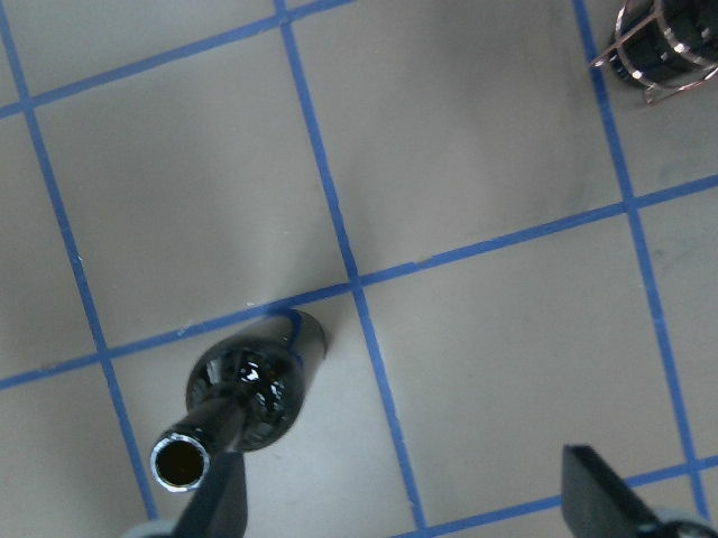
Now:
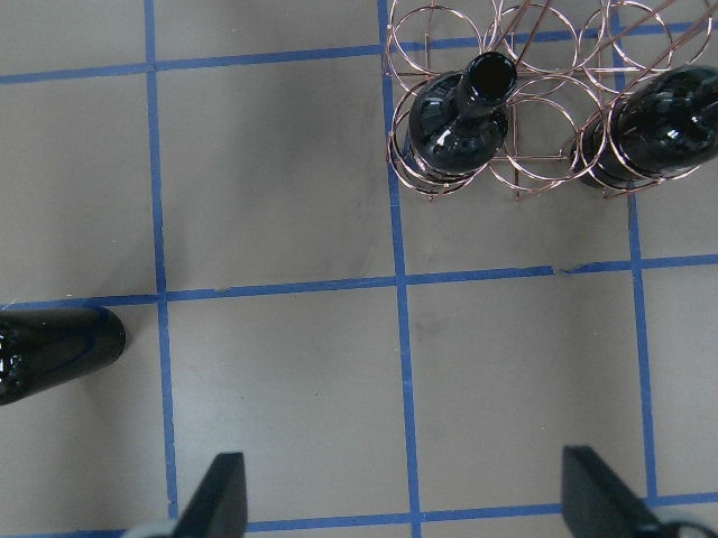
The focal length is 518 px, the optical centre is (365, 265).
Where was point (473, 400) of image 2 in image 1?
out of view
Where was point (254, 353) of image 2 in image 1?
[474, 324]
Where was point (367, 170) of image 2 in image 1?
[565, 83]
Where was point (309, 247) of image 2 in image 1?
[513, 189]
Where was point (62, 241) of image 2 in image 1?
[228, 244]
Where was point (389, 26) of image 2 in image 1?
out of view
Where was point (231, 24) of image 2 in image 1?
out of view
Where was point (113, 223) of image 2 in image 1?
[281, 211]
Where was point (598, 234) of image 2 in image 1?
out of view
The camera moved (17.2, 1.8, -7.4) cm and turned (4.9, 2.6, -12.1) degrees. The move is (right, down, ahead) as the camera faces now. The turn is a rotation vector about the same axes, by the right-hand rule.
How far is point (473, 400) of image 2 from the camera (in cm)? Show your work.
In image 1: out of view, so can't triangulate
Depth ≈ 52.2 cm
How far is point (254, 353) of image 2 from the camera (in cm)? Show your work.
In image 1: (474, 324)
Lens distortion: small
Without the rotation = (474, 324) rotated by (-4.9, -2.6, 12.1) degrees = (432, 388)
Shift in x = 432 - 254 = 178 px
Pixels from centre = 432 - 365 = 67 px
Depth = (focal length · move right - pixels from centre · move ahead) / shift = (518 · 17.2 - 67 · (-7.4)) / 178 = (8909.6 - (-495.8)) / 178 = 9405.4 / 178 = 52.8 cm
